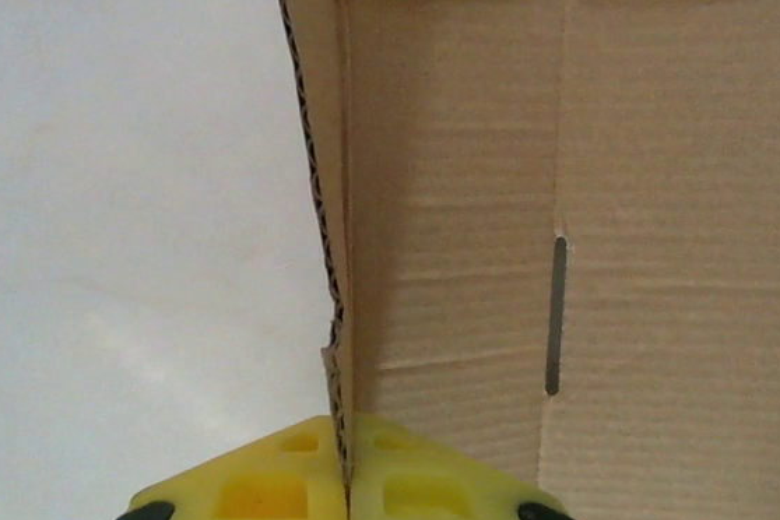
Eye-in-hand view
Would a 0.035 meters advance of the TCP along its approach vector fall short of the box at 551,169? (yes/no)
yes
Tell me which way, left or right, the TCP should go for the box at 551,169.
right
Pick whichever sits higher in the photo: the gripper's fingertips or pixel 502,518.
the gripper's fingertips
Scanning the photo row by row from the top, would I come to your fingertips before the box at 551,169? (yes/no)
no
